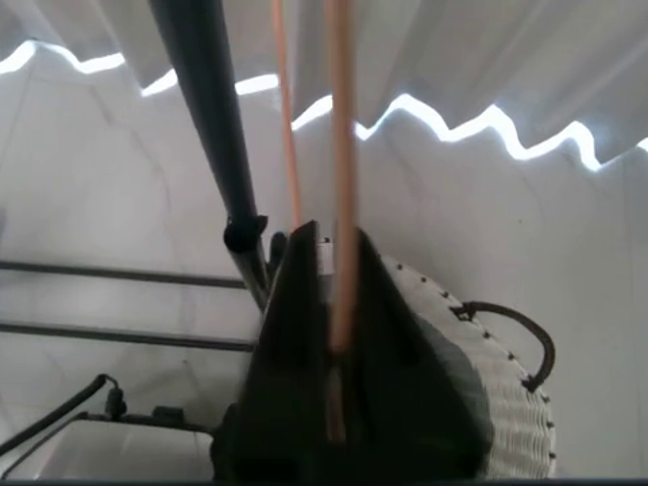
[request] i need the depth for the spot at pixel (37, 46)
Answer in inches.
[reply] 43.8 in.
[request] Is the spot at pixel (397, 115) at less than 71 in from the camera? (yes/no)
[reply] Yes.
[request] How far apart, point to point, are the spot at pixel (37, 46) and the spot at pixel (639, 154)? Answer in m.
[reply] 1.647 m.
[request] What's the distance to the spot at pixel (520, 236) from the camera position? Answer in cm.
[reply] 114.7 cm.
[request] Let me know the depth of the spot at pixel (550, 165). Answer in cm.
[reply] 119.8 cm.
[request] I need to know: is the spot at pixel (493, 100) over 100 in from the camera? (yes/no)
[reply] No.
